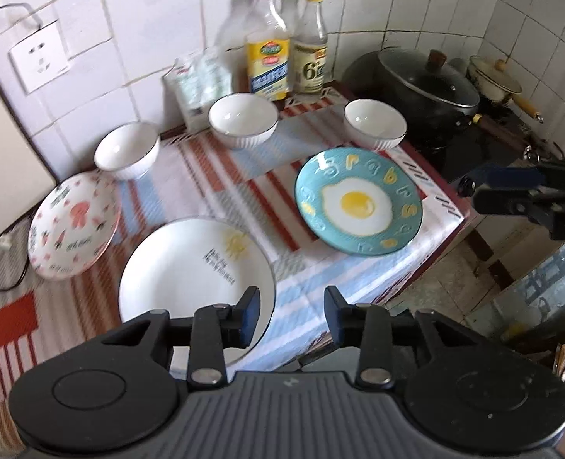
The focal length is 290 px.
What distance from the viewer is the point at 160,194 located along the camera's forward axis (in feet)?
1.424

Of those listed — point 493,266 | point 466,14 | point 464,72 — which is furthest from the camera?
point 493,266

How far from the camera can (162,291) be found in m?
0.337

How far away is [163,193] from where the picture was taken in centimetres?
43.5

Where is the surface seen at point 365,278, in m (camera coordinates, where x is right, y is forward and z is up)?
(0.113, 0.376, -0.067)

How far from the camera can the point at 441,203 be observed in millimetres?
449

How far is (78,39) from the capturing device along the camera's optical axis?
0.905 feet

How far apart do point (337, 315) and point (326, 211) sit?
1.058 ft

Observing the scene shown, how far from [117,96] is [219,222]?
302 mm

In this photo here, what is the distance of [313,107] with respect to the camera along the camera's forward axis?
563mm

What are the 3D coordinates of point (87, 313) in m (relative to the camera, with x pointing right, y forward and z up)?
(-0.278, 0.330, -0.121)

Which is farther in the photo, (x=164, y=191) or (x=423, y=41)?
(x=423, y=41)

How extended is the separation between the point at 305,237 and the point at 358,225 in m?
0.080

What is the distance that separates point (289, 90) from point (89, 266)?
20.55 inches

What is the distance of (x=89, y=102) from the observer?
0.374 meters

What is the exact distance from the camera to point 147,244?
0.351 meters

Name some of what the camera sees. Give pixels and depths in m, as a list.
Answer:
- white plate (193, 277): 0.358 m
- pink-patterned plate (74, 228): 0.388 m
- blue fried-egg plate (358, 201): 0.432 m
- black lidded pot (429, 87): 0.457 m
- bag (201, 84): 0.451 m

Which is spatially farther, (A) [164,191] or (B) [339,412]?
(A) [164,191]
